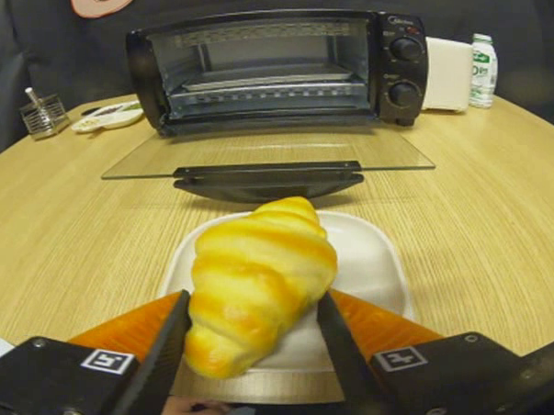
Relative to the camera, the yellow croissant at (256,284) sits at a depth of 4.7 inches.
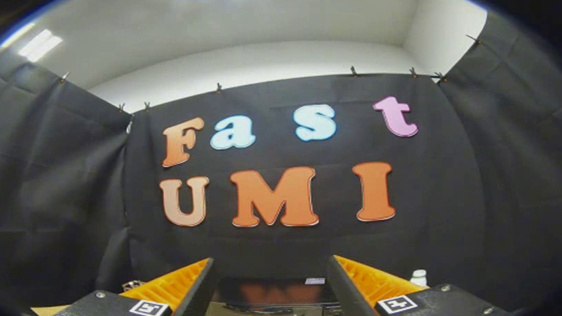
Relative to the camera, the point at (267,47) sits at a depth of 74.2 inches.
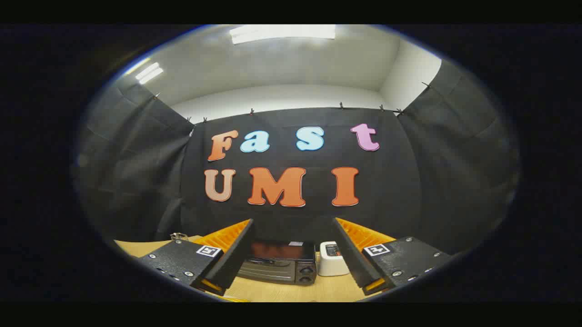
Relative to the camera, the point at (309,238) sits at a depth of 31.8 inches.
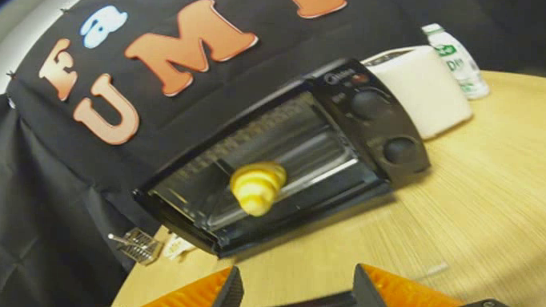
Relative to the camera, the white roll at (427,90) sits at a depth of 13.5 inches.
